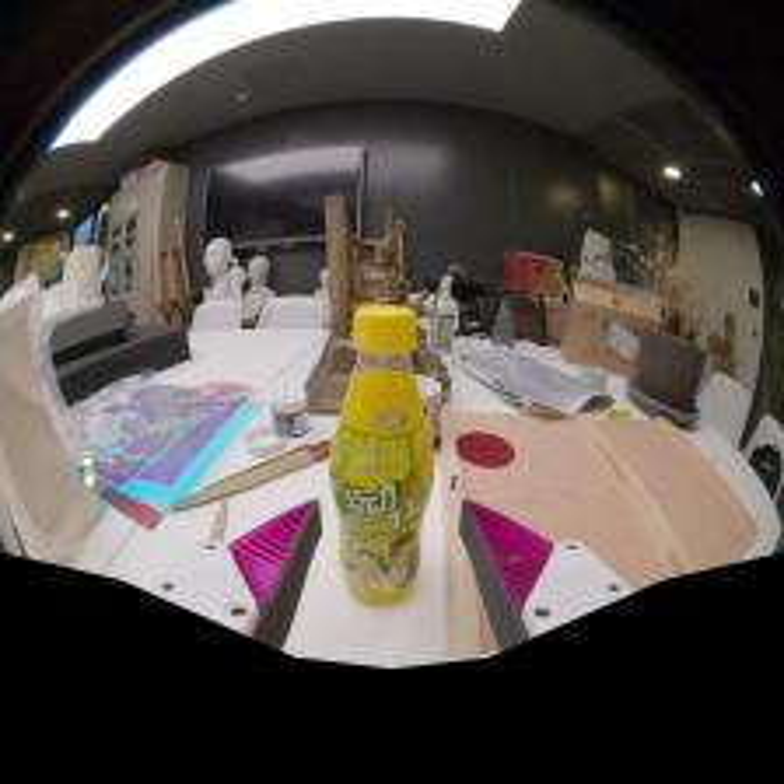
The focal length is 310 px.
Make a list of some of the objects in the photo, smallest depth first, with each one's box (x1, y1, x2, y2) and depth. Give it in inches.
- yellow bottle: [329, 304, 434, 606]; 5.9 in
- small glass jar: [270, 392, 308, 438]; 16.8 in
- wooden board: [326, 196, 354, 340]; 20.6 in
- cardboard box: [560, 276, 662, 378]; 31.4 in
- white chair: [256, 298, 322, 329]; 59.9 in
- white chair: [192, 301, 242, 329]; 64.6 in
- cardboard box: [504, 252, 564, 298]; 77.2 in
- white plaster bust: [203, 238, 234, 301]; 79.8 in
- black television: [203, 147, 364, 248]; 82.0 in
- white plaster bust: [242, 256, 276, 318]; 87.9 in

